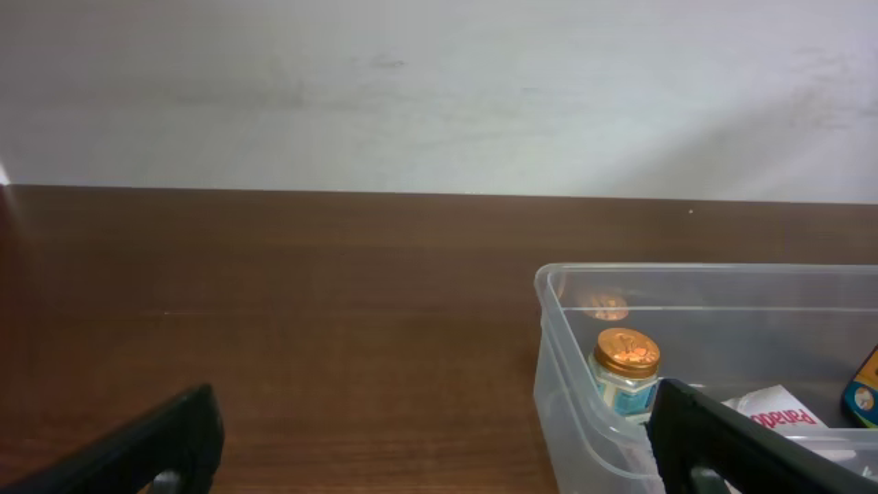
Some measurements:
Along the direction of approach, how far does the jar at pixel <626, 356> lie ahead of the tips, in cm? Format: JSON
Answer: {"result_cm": 14.3}
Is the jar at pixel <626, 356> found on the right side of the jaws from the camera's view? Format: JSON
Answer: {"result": true}
